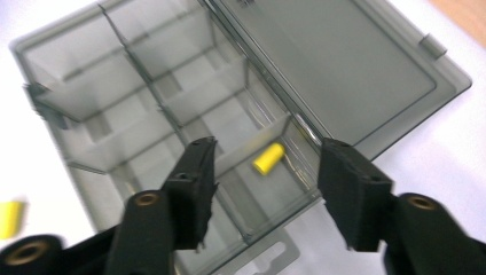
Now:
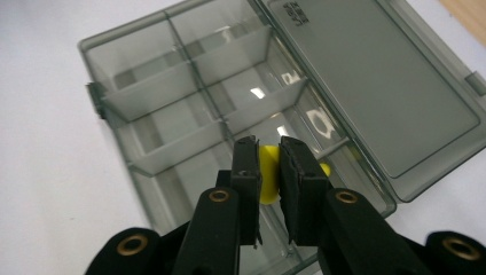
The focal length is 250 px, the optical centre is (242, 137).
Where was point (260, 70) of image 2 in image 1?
[211, 57]
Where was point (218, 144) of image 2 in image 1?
[170, 136]
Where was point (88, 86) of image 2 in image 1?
[27, 88]
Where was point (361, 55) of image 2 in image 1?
[313, 30]
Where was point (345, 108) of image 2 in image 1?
[298, 85]
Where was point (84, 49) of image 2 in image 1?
[18, 51]
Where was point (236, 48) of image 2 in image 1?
[177, 35]
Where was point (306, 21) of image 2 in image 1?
[251, 1]
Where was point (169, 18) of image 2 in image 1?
[104, 12]
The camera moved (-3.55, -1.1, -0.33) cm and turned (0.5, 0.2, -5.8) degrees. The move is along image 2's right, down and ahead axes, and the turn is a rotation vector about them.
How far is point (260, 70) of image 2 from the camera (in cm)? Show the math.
Match in image 1: (211, 57)
Lens distortion: small
With the camera's turn undone = (211, 57) rotated by (-0.5, -0.2, 5.8) degrees = (218, 57)
Disparity in x = 218 - 260 = -42 px
Pixels from centre = 218 - 242 = -24 px
Depth = (focal length * move right - pixels from centre * move ahead) / disparity = (250 * (-3.55) - (-24) * (-0.33)) / (-42) = (-887.5 - 7.92) / (-42) = -895.42 / (-42) = 21.3 cm
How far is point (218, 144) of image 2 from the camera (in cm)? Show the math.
Match in image 1: (170, 136)
Lens distortion: small
With the camera's turn undone = (170, 136) rotated by (-0.5, -0.2, 5.8) degrees = (169, 131)
Disparity in x = 169 - 218 = -49 px
Pixels from centre = 169 - 242 = -73 px
Depth = (focal length * move right - pixels from centre * move ahead) / disparity = (250 * (-3.55) - (-73) * (-0.33)) / (-49) = (-887.5 - 24.09) / (-49) = -911.59 / (-49) = 18.6 cm
